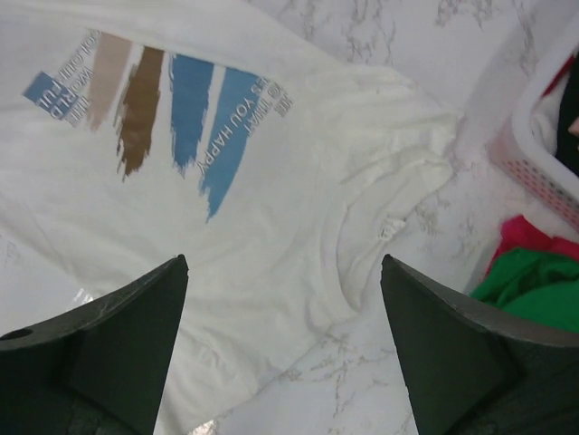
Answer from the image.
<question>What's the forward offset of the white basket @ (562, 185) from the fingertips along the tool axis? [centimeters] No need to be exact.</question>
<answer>About 12 cm.</answer>
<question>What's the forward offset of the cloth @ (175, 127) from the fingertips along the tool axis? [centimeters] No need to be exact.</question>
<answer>About 23 cm.</answer>
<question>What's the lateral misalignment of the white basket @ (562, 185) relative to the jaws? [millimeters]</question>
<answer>Right: 221 mm.</answer>
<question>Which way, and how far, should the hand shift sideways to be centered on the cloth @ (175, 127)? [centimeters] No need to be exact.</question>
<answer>Left: 11 cm.</answer>
